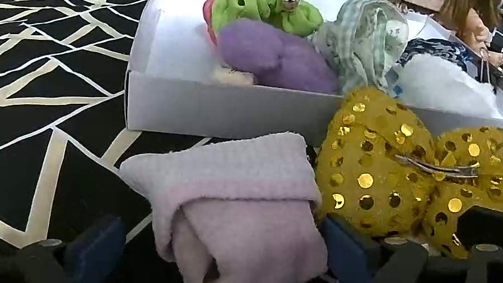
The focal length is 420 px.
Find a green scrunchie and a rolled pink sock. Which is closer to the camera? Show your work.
Green scrunchie: at (268, 5), depth ≈ 28.9 cm
Rolled pink sock: at (240, 210), depth ≈ 13.6 cm
Depths: 13.6 < 28.9
Closer: rolled pink sock
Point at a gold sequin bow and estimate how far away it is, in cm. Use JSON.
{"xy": [419, 182], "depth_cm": 16.1}
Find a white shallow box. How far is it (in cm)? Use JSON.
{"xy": [228, 108], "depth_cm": 21.7}
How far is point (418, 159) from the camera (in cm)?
16.6
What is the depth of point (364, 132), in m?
0.174
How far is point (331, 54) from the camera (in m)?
0.265
